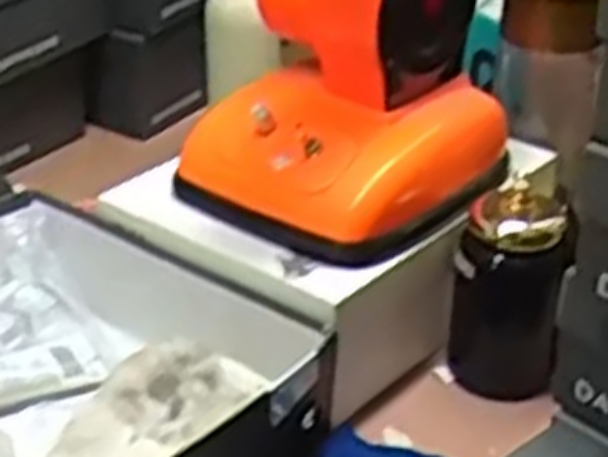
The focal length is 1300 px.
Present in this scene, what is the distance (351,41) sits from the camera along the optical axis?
0.899m

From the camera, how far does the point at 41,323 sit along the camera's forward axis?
0.977 metres

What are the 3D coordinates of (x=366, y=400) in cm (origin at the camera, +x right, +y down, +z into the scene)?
(5.0, 13.6, 102.6)

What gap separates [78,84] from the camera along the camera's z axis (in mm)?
1257

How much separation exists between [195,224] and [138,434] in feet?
0.548

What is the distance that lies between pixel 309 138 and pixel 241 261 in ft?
0.317

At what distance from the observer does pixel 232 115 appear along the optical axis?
92.6cm

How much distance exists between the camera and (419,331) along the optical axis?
0.972m

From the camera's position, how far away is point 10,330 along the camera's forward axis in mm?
946

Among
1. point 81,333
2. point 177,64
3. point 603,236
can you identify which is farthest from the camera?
point 177,64

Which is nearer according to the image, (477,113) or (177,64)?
(477,113)

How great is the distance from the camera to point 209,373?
2.767 ft

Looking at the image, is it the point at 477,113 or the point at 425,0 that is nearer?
the point at 425,0

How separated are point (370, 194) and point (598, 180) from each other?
0.239 metres

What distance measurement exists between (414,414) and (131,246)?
0.799ft

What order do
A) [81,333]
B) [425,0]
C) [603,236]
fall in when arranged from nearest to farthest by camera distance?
[603,236]
[425,0]
[81,333]

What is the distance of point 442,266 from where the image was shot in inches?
36.25

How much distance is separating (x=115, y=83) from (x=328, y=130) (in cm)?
40.6

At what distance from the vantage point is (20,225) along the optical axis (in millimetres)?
979

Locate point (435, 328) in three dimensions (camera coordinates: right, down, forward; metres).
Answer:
(0.097, 0.074, 0.961)

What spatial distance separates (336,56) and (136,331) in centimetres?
25.4

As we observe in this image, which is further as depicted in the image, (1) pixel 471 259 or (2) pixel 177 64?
(2) pixel 177 64

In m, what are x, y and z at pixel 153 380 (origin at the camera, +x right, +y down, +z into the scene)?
(-0.099, 0.100, 0.850)
